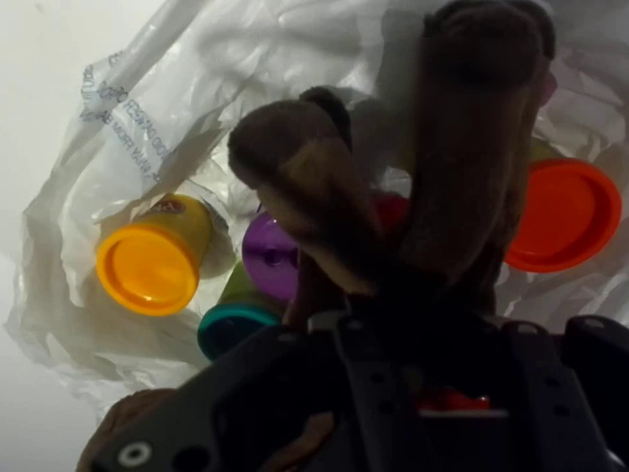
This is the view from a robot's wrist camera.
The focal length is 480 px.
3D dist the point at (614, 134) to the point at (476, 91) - 12 cm
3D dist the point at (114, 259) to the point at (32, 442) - 31 cm
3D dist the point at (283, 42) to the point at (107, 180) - 10 cm
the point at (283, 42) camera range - 20 cm
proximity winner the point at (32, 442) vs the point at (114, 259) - The point at (114, 259)
